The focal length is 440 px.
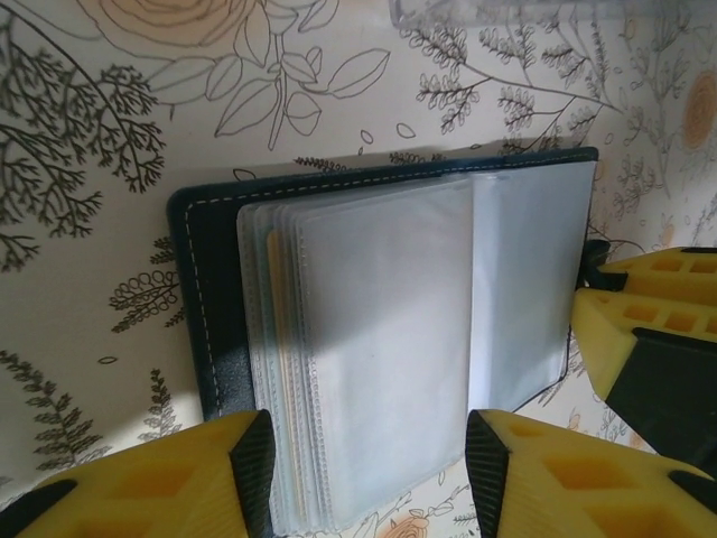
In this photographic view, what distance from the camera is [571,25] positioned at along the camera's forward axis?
0.494 ft

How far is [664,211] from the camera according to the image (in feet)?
0.76

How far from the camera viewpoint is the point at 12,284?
0.08m

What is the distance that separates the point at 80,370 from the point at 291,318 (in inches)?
1.76

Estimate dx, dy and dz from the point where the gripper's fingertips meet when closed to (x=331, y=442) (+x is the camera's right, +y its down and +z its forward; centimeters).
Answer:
(-1.0, 1.2, 2.3)

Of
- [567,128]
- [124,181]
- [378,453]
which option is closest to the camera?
[124,181]

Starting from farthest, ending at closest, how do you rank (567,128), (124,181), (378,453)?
(567,128) → (378,453) → (124,181)

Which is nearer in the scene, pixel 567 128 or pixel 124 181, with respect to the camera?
pixel 124 181

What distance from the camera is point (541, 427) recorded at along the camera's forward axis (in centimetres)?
7.9

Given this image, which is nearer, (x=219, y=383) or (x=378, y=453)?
(x=219, y=383)

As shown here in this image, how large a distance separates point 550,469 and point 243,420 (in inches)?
2.14

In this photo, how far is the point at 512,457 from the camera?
0.07 metres

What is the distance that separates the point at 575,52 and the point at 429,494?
17.5cm

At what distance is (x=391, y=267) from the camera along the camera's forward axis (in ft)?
0.38

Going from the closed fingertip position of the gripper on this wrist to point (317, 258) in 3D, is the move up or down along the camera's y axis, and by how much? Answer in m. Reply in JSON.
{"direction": "up", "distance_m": 0.037}

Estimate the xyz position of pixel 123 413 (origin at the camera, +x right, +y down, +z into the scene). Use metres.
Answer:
(-0.053, 0.032, 0.096)

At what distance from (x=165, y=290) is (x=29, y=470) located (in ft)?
0.15

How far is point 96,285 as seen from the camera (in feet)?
0.28

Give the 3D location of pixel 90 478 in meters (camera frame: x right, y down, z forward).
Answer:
(-0.040, 0.031, 0.064)

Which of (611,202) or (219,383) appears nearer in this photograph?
(219,383)

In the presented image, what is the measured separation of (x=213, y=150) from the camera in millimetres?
93

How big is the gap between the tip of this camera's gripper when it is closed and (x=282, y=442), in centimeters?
3.3

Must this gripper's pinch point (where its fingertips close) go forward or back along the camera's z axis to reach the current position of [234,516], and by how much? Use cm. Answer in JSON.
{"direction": "back", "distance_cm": 2.4}

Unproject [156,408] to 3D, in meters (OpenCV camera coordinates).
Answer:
(-0.048, 0.032, 0.100)

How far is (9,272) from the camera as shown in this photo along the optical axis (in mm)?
78

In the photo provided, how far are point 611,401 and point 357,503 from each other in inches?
3.95

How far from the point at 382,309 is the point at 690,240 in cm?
24.5
